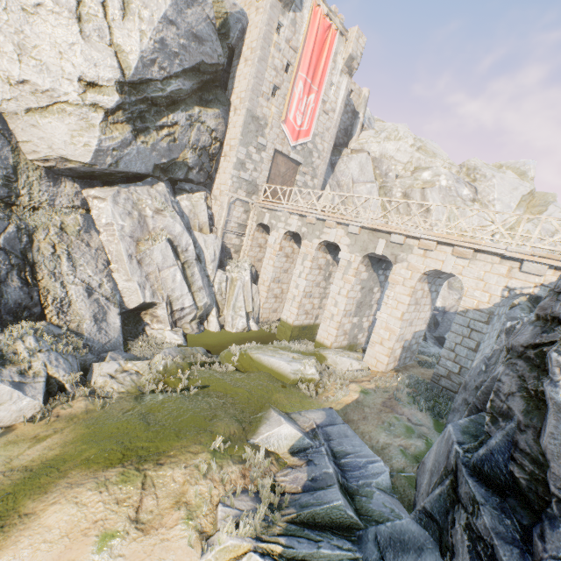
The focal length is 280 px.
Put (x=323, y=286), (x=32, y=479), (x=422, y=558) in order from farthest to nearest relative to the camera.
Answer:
1. (x=323, y=286)
2. (x=32, y=479)
3. (x=422, y=558)

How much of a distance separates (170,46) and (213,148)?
565 cm

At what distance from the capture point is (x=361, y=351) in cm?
1730

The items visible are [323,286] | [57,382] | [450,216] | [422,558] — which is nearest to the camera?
[422,558]

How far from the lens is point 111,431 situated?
7.29 meters

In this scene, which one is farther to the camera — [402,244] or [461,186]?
[461,186]

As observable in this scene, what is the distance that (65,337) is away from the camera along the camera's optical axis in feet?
34.9

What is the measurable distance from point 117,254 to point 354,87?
27642mm

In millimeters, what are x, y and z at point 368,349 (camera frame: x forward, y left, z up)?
(13797, -4333, -3385)

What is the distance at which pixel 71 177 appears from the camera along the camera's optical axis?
1352cm

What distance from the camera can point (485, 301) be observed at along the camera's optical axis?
10.6 m

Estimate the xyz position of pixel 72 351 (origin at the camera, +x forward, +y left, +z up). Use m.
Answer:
(10.12, 7.51, -2.55)

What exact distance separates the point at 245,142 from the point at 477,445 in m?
19.1

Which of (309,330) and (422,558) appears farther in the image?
(309,330)

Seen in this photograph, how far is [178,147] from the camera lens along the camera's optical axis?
647 inches

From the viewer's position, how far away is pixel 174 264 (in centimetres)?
1499

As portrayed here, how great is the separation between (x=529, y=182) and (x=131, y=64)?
36405 millimetres

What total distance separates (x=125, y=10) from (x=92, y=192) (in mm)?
8254

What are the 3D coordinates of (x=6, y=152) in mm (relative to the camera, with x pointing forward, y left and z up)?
(11445, 11177, 5240)

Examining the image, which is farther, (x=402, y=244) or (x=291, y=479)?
(x=402, y=244)

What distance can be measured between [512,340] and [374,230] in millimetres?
9443

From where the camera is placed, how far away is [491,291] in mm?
10523

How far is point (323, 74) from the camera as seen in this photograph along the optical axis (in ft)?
69.2
